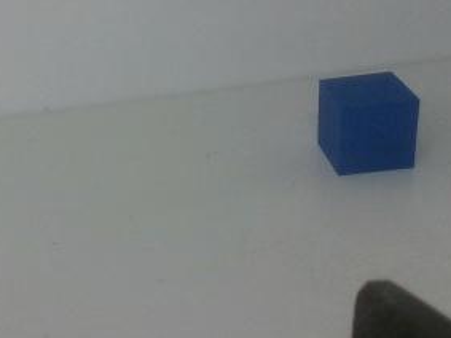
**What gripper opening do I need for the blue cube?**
approximately 7cm

